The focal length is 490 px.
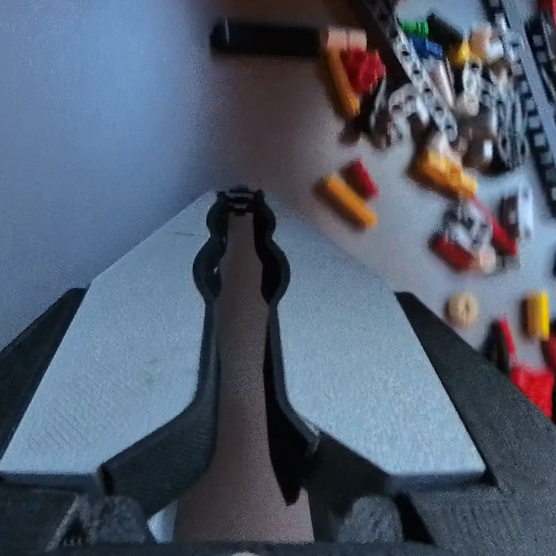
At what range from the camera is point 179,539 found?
14.2cm

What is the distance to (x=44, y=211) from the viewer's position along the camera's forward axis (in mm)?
132

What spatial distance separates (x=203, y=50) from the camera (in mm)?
157

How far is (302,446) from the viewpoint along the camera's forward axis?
0.237 ft

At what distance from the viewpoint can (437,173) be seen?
0.610 feet

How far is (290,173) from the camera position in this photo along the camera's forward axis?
0.166 m

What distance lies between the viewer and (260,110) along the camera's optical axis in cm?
16.4

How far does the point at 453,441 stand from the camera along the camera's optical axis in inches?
2.85

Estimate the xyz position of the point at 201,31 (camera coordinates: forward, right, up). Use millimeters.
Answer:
(157, -26, 83)

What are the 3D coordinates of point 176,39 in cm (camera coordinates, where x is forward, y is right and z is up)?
(15.3, -3.4, 7.9)

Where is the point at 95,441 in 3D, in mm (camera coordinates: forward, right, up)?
(68, -25, -22)

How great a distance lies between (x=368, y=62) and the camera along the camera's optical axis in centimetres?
17.6
